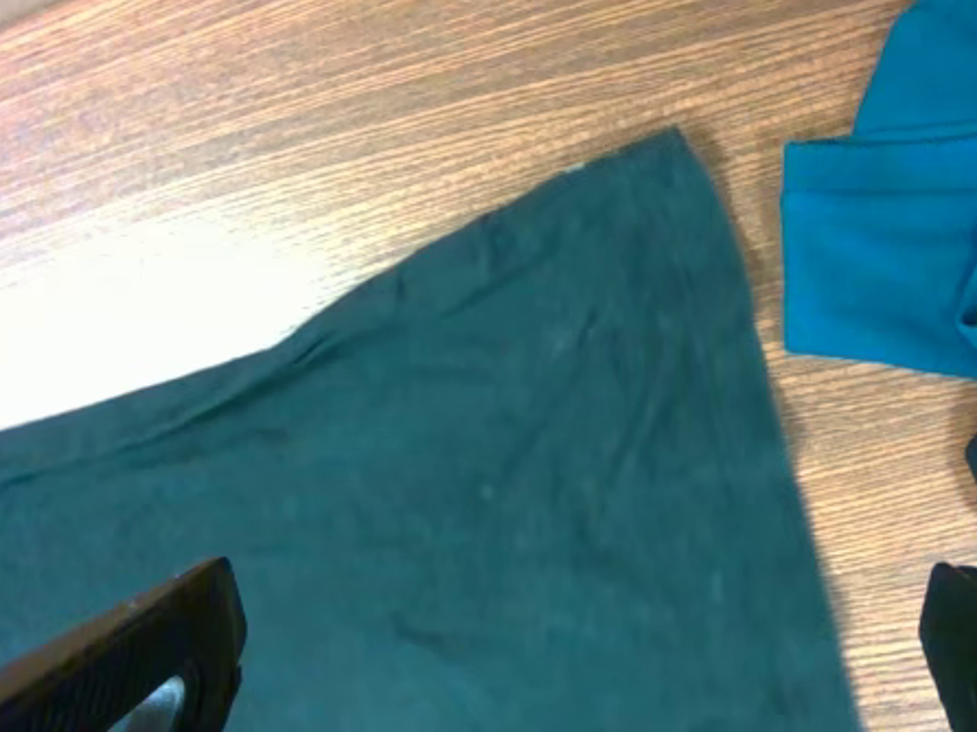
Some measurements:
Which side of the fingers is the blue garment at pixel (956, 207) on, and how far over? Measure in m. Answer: Right: 0.126 metres
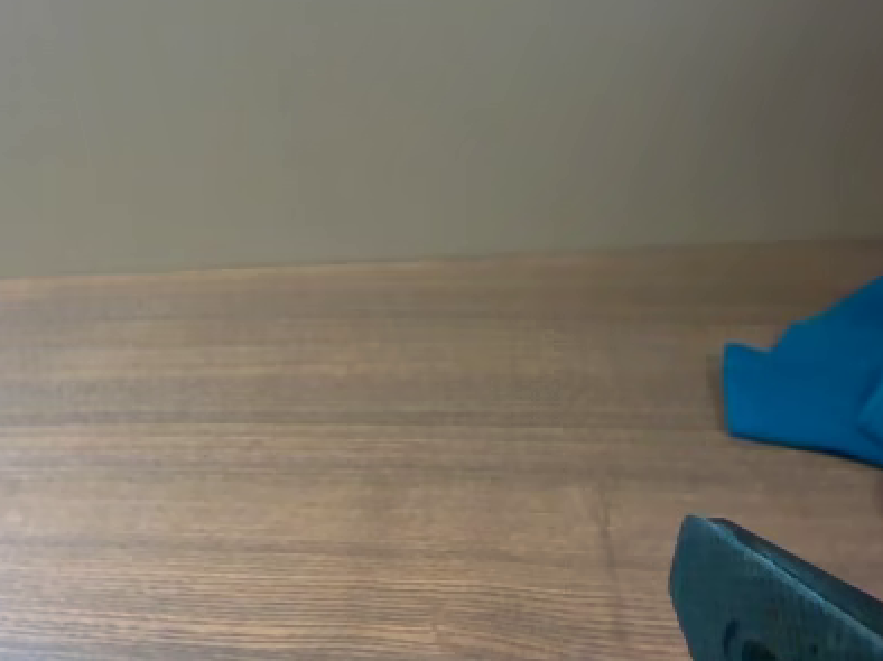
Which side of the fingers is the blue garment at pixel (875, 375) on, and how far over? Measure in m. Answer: Right: 0.295 metres
